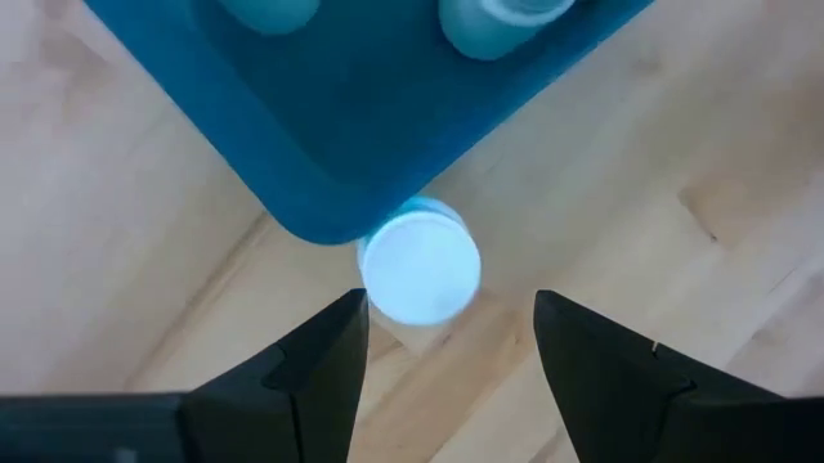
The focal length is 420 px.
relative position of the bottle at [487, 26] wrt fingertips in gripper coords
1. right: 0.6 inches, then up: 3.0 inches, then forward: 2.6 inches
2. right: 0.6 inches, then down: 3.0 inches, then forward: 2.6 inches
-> 1
